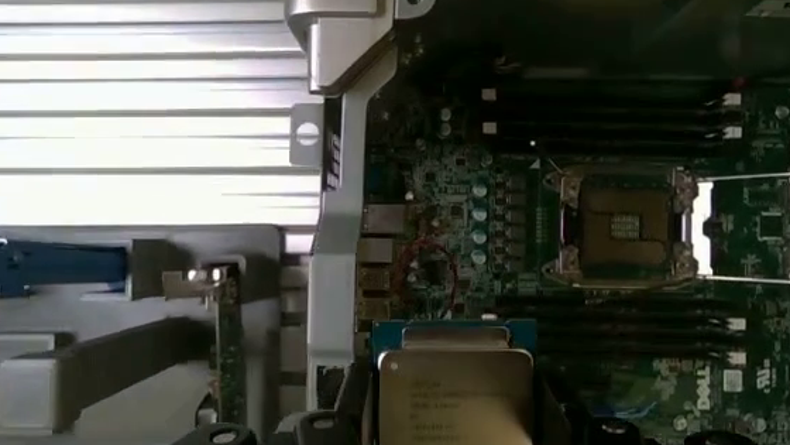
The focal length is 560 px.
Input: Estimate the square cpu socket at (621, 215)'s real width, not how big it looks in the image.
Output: I'd say 7.5 cm.
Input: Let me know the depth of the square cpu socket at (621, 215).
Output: The square cpu socket at (621, 215) sits about 34.9 cm away.
